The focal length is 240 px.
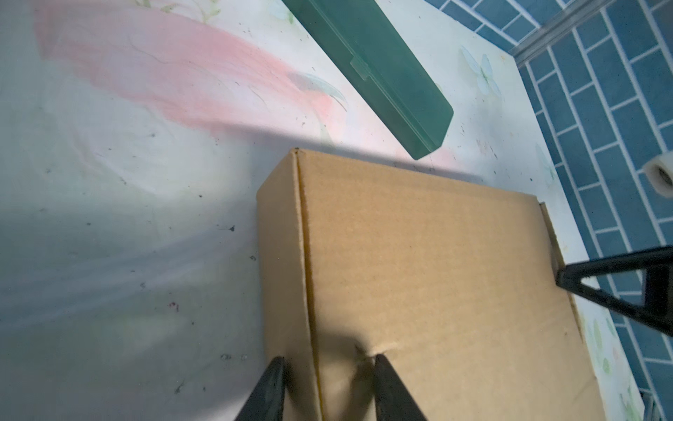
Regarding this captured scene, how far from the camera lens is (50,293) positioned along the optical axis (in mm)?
94

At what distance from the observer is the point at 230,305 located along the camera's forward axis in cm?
12.5

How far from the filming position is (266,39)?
0.18m

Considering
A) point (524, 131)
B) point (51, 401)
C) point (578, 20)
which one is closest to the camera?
point (51, 401)

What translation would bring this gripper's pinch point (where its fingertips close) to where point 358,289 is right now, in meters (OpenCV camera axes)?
(0.014, -0.027, 0.006)

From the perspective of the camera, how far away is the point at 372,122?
0.22 m

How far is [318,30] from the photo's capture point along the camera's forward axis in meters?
0.20

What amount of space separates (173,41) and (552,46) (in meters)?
0.78

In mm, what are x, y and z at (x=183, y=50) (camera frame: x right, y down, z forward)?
(-88, -103, 145)

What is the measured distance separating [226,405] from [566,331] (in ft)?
0.89

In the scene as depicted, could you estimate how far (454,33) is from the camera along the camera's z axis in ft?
1.26

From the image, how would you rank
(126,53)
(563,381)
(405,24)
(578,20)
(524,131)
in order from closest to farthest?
(126,53)
(563,381)
(405,24)
(524,131)
(578,20)

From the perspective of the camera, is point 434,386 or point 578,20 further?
point 578,20

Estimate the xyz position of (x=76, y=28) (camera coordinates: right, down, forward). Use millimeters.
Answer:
(-126, -95, 120)

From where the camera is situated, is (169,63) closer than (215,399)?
No

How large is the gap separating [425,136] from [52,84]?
246 millimetres

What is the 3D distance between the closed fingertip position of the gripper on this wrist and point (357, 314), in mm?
23

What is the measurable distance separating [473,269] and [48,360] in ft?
0.69

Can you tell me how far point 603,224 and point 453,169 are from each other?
0.50 meters

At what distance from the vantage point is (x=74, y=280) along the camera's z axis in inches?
3.86

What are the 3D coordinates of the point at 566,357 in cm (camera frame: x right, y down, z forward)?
(19.5, 9.6, 19.1)

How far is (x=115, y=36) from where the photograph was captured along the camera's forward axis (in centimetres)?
12.8

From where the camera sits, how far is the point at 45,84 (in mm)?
108

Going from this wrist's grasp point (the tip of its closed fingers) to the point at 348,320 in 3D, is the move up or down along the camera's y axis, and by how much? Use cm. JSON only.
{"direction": "up", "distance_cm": 1.8}

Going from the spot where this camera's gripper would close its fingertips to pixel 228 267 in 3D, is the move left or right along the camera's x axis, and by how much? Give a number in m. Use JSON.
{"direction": "left", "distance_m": 0.053}

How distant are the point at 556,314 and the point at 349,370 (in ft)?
0.72
